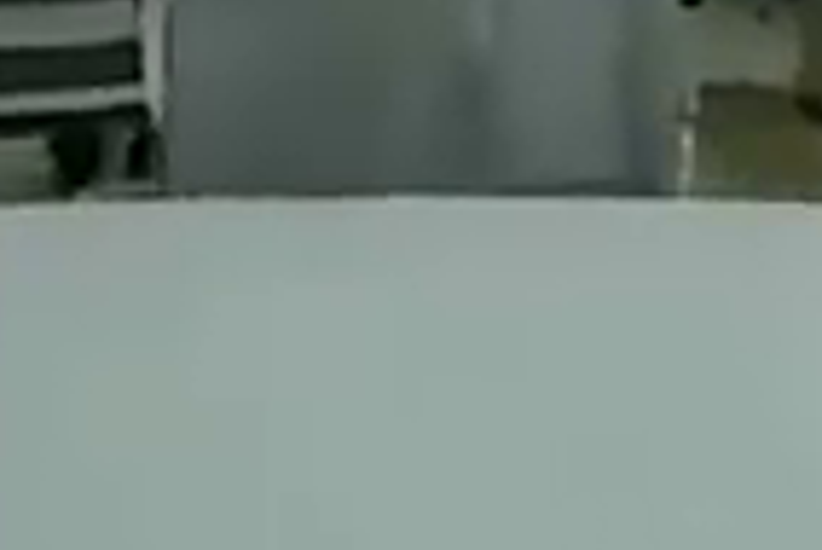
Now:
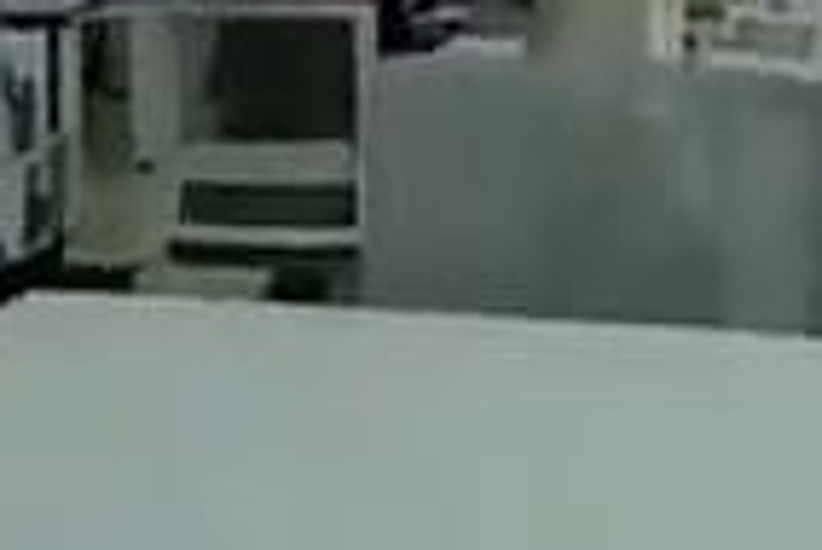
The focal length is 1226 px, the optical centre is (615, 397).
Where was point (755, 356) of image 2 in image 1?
[573, 226]
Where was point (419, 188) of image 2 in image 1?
[215, 59]
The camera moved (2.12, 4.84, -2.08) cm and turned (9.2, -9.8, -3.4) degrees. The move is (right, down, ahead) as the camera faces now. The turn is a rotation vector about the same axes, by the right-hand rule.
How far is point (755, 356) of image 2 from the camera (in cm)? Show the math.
Same point in image 1: (573, 226)
Lens distortion: small
With the camera's turn undone = (573, 226) rotated by (-9.2, 9.8, 3.4) degrees = (788, 428)
Shift in y = 428 − 356 = 72 px
Pixels from centre = 428 − 397 = 31 px
Depth = (focal length × move down − pixels from centre × move ahead) ÷ shift = (1226 × 4.84 − 31 × (-2.08)) ÷ 72 = (5933.84 − (-64.48)) ÷ 72 = 5998.32 ÷ 72 = 83.3 cm
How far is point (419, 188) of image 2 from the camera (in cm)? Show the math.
Same point in image 1: (215, 59)
Lens distortion: too large to triangulate
Depth by eye ≈ 103.9 cm
